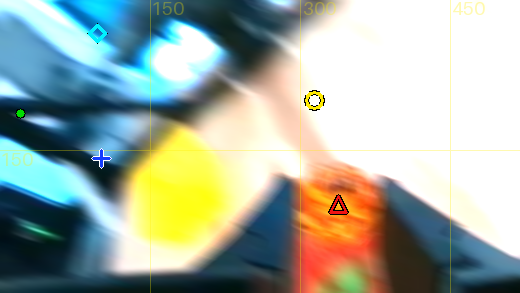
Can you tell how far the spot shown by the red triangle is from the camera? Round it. About 10 centimeters
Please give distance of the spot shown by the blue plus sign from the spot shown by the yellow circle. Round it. About 44 centimeters
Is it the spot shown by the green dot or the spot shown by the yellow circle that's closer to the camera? The spot shown by the yellow circle
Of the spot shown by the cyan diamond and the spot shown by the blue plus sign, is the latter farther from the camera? Nope
